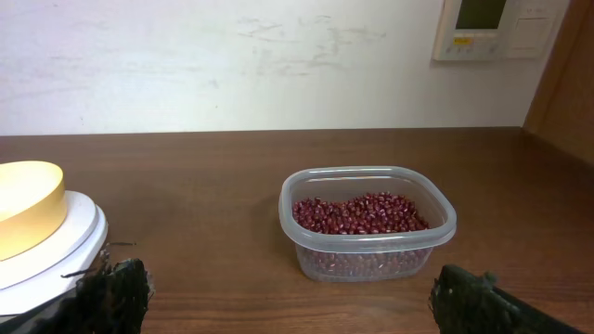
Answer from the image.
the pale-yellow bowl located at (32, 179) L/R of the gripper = left
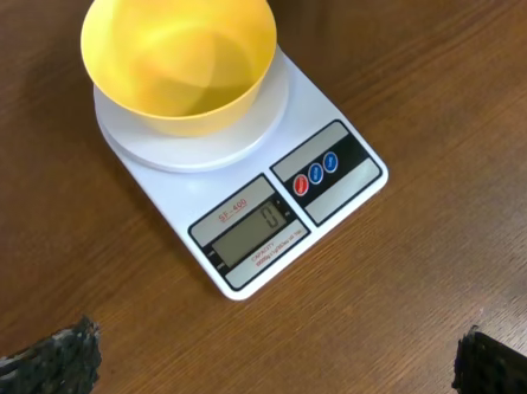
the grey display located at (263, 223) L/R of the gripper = left
